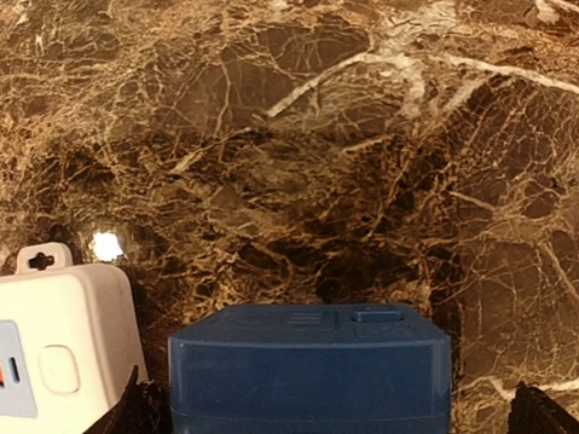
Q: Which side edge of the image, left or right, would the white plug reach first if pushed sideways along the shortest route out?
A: left
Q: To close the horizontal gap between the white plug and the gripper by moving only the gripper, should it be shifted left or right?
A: left
